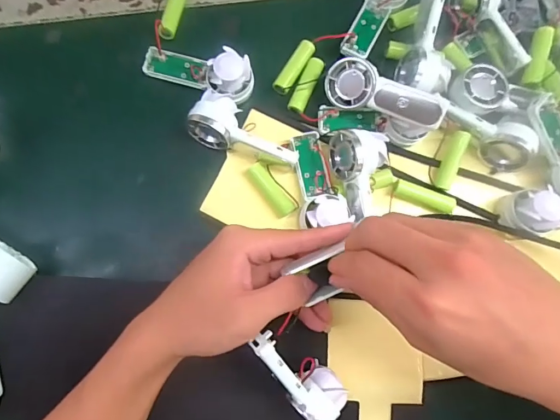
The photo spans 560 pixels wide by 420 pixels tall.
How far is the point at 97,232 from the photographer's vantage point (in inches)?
12.41

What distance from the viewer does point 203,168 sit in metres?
0.33

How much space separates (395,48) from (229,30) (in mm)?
147

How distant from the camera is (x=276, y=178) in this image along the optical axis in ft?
1.09

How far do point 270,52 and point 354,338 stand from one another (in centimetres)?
25.4

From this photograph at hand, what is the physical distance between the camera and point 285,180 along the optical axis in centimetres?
33.4

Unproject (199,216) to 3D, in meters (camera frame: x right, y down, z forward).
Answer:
(-0.067, 0.005, 0.321)

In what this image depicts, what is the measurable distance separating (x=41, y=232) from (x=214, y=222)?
0.14 metres

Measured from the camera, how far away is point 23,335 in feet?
0.95

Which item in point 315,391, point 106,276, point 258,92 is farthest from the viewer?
point 258,92

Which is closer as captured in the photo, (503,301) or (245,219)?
(503,301)

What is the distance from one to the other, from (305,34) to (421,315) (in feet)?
0.90

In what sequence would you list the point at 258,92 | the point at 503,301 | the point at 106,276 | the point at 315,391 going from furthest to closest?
the point at 258,92 > the point at 106,276 > the point at 315,391 > the point at 503,301

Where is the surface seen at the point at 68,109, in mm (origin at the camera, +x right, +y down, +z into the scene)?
(-181, -86, 324)

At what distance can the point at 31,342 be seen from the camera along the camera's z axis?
293mm

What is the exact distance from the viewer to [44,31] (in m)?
0.33

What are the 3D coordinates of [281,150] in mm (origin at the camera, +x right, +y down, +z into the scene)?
(1, -48, 318)

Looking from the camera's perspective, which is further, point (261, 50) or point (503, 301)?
point (261, 50)

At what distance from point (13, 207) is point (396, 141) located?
0.32 metres

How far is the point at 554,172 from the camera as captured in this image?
0.34m

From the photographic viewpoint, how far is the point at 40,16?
340mm

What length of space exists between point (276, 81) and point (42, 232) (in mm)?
232

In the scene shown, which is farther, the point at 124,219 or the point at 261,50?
the point at 261,50
